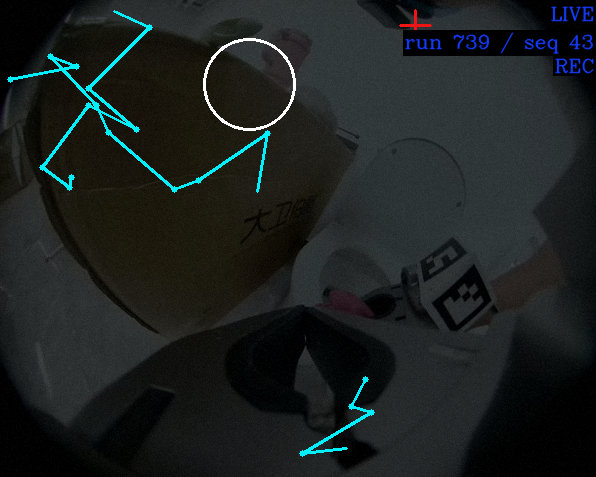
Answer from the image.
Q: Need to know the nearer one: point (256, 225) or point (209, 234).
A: point (209, 234)
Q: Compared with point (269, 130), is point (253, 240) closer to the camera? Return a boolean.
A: false
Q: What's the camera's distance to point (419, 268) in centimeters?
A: about 13.8 centimetres
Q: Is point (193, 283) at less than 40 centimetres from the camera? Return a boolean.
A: true
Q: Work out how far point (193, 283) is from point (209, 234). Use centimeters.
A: about 10.6 centimetres
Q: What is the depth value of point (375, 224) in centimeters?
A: about 45.1 centimetres
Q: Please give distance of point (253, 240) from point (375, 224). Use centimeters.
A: about 39.6 centimetres
